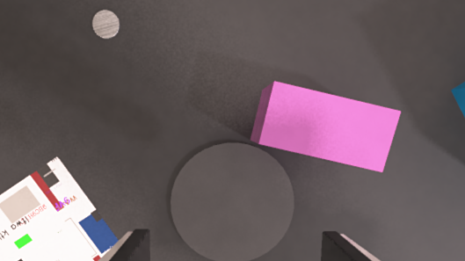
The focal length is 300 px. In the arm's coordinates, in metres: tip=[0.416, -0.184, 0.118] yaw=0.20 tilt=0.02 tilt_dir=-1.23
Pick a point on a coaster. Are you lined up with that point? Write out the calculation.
Coaster: pixel (232, 202)
Going straight down, the gripper lands at: (227, 202)
Gap right in the image ≈ 0.004 m
Gap up in the image ≈ 0.000 m
Image right, in the arm's axes = (cos(yaw), sin(yaw)) = (cos(0.20), sin(0.20)) = (0.980, 0.199)
Image up, in the arm's axes = (-sin(yaw), cos(yaw)) = (-0.199, 0.980)
Move = gap right · image right + gap up · image up = 0.004 · (0.980, 0.199) + 0.000 · (-0.199, 0.980) = (0.004, 0.001) m
Target = tip + move = (0.416, -0.184) + (0.004, 0.001) = (0.420, -0.183) m
Length of the move = √(0.004² + 0.001²) = 0.004 m
Lined up (within 0.02 m)? 0.004 < 0.02, so yes
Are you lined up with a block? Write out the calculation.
Block: pixel (324, 126)
Going straight down, the gripper lands at: (227, 202)
Gap right in the image ≈ 0.056 m
Gap up in the image ≈ 0.060 m
Image right, in the arm's axes = (cos(yaw), sin(yaw)) = (cos(0.20), sin(0.20)) = (0.980, 0.199)
Image up, in the arm's axes = (-sin(yaw), cos(yaw)) = (-0.199, 0.980)
Move = gap right · image right + gap up · image up = 0.056 · (0.980, 0.199) + 0.060 · (-0.199, 0.980) = (0.043, 0.070) m
Target = tip + move = (0.416, -0.184) + (0.043, 0.070) = (0.459, -0.114) m
Length of the move = √(0.043² + 0.070²) = 0.082 m
Lined up (within 0.02 m)? 0.082 ≥ 0.02, so no
